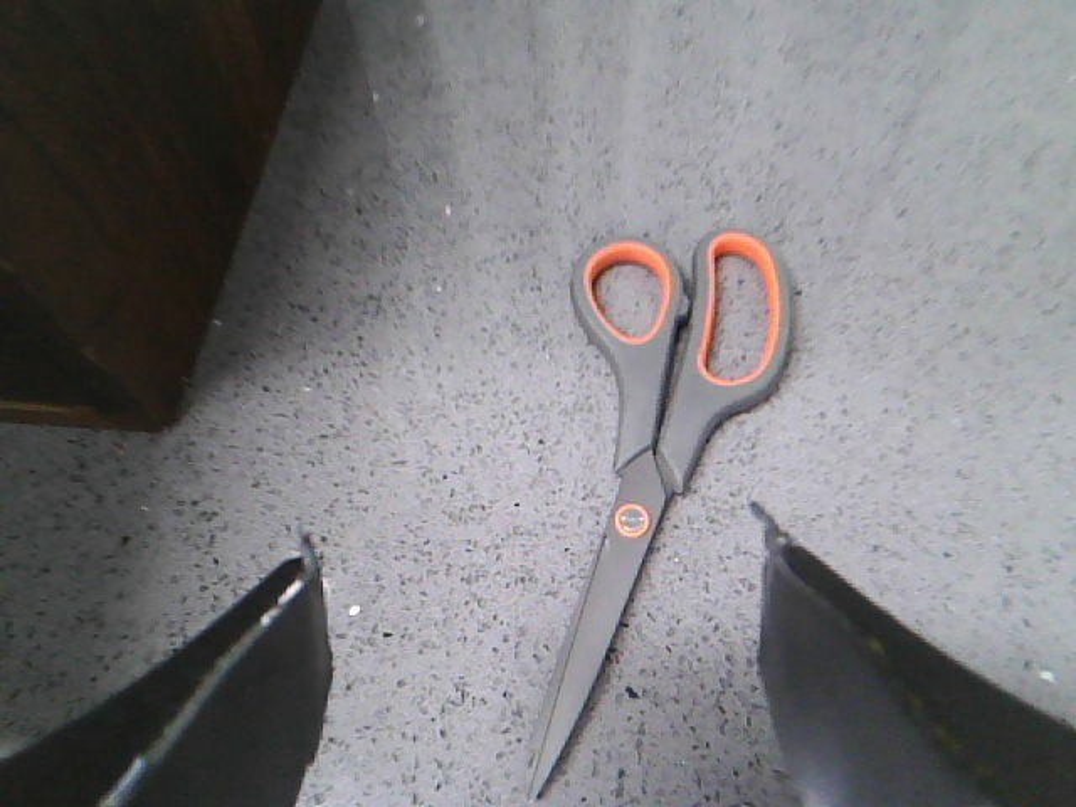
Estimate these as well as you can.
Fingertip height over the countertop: 0.13 m
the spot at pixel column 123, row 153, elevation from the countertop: 0.07 m
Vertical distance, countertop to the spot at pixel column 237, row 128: 0.03 m
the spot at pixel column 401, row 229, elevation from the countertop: 0.00 m
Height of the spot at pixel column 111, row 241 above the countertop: 0.07 m
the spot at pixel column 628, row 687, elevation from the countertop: 0.00 m
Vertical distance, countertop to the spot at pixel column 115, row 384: 0.03 m
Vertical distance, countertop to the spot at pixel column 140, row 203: 0.06 m
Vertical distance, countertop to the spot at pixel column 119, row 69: 0.09 m
